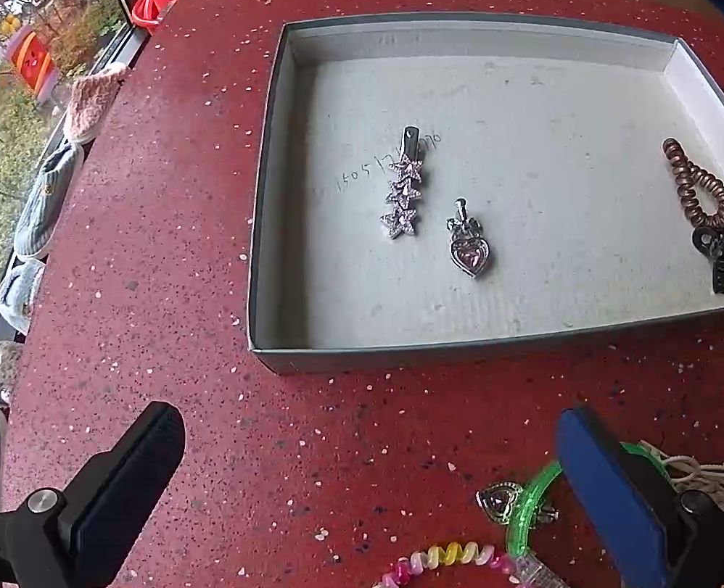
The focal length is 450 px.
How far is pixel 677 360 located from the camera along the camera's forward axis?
0.178 metres

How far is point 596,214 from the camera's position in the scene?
0.688 ft

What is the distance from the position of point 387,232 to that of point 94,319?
0.160 metres

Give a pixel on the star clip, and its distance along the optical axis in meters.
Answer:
[402,196], 0.212 meters

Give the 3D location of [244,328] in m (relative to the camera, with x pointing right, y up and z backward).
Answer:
(-0.054, -0.016, -0.201)

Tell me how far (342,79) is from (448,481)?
9.35 inches

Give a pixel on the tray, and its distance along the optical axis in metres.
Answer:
[510, 188], 0.219 metres

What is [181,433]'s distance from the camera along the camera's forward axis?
104 mm

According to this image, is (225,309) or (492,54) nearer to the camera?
(225,309)

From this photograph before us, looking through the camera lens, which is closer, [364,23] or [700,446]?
[700,446]

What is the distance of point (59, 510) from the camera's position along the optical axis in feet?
0.206

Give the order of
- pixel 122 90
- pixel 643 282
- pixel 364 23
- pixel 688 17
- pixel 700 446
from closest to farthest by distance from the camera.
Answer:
pixel 700 446
pixel 643 282
pixel 364 23
pixel 122 90
pixel 688 17

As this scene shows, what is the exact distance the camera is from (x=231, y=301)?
0.207 meters

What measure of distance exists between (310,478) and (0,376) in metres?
0.626

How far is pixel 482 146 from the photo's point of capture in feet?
0.760

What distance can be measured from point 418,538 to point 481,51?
28.8cm

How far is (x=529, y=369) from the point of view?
0.605ft

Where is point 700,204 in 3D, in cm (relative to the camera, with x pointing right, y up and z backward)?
(20.3, 5.2, -20.9)

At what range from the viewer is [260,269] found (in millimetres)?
179
